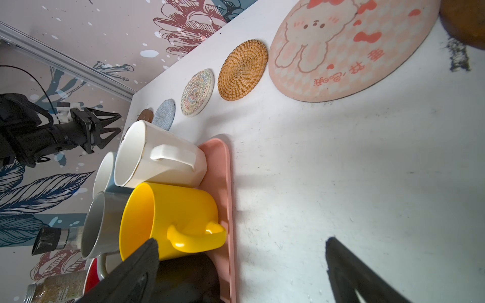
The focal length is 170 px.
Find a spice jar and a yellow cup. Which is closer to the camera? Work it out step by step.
Spice jar: pixel (61, 287), depth ≈ 44.3 cm
Yellow cup: pixel (170, 213), depth ≈ 17.9 cm
Compare the depths: 17.9 < 44.3
Answer: yellow cup
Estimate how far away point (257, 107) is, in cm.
25.7
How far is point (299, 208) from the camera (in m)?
0.182
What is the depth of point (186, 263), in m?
0.205
